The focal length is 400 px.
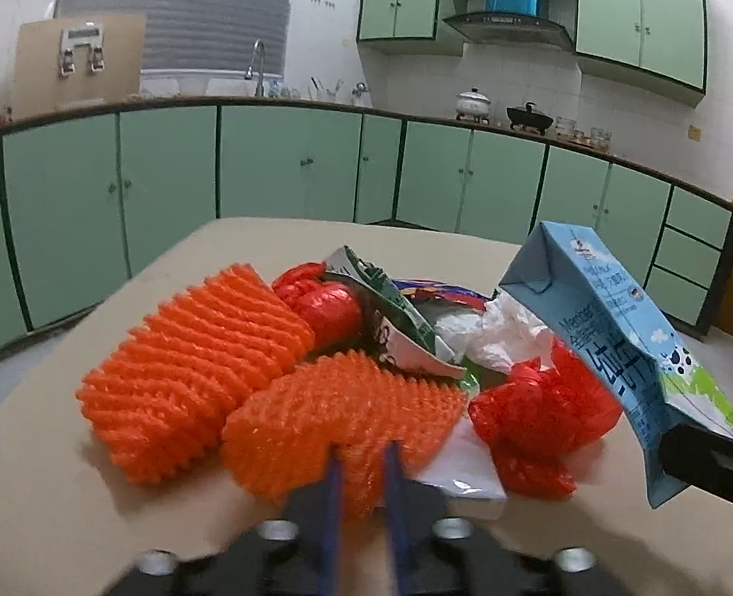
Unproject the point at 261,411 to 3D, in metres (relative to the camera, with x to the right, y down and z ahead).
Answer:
(-0.034, 0.036, 0.121)

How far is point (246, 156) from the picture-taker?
160.0 cm

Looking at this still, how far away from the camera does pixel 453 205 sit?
2.397m

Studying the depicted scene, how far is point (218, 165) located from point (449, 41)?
6.225ft

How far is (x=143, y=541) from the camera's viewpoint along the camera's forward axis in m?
0.117

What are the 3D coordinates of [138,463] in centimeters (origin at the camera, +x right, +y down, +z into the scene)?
(-9.2, 6.3, 12.8)

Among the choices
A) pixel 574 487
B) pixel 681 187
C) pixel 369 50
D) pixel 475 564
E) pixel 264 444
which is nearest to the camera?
pixel 475 564

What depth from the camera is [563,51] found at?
2064 mm

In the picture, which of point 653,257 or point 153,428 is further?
point 653,257

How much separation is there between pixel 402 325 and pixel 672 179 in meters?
2.144

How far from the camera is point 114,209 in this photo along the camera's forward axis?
3.944ft

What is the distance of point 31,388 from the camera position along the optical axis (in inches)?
7.35

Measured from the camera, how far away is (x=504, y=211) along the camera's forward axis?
2.200 metres

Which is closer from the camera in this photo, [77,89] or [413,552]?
[413,552]

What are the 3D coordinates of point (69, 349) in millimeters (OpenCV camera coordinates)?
(-219, 30, 231)

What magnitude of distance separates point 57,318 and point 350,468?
1.497 m

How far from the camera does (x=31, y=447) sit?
0.145 meters

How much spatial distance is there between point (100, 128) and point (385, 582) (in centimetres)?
148.4

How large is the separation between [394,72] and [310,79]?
87.0 centimetres

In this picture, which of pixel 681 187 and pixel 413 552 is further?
pixel 681 187

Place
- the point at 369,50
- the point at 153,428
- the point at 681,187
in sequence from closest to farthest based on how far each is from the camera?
1. the point at 153,428
2. the point at 681,187
3. the point at 369,50

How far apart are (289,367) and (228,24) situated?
233.9 cm

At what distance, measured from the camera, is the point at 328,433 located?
0.118 m
